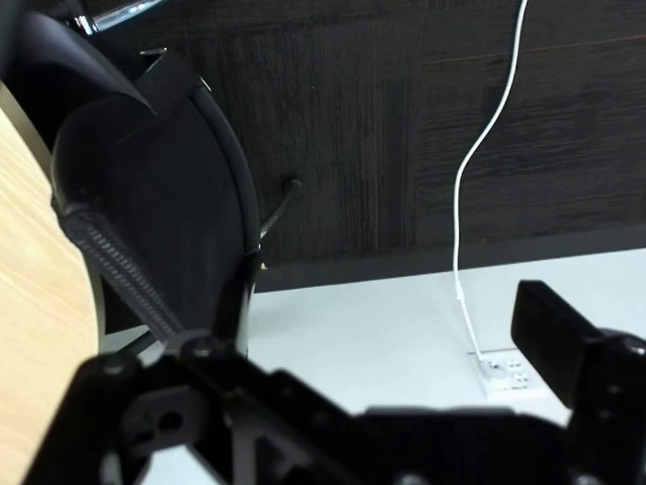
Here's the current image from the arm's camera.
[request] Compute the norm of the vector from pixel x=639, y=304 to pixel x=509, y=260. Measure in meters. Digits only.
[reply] 0.317
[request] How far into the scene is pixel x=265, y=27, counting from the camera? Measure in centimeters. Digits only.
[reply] 106.0
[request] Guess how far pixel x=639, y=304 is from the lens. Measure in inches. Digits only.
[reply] 50.8
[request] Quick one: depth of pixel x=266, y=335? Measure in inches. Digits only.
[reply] 48.5
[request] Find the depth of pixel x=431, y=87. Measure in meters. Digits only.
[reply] 1.189
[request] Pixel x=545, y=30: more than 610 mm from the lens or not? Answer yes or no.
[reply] Yes.
